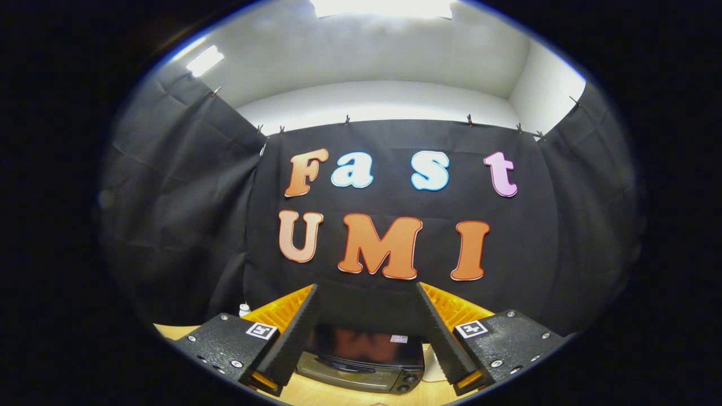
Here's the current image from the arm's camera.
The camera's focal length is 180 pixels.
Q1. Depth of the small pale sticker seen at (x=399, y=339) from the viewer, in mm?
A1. around 575 mm

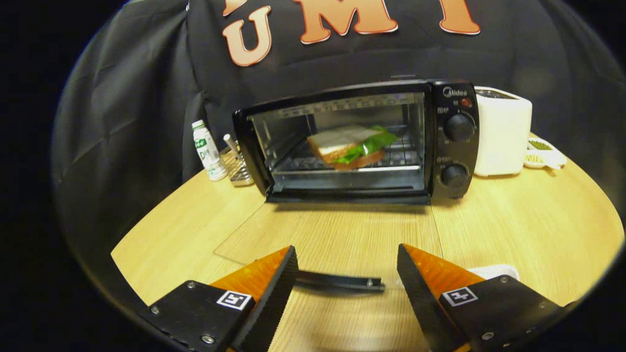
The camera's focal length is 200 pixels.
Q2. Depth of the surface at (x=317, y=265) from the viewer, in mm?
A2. around 213 mm

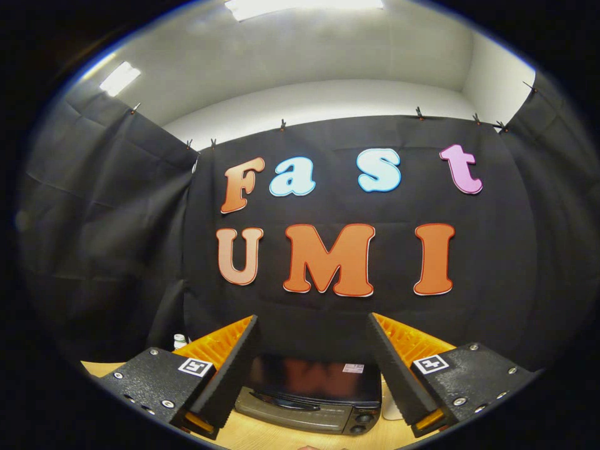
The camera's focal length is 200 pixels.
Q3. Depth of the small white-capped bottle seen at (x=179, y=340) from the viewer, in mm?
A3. around 454 mm

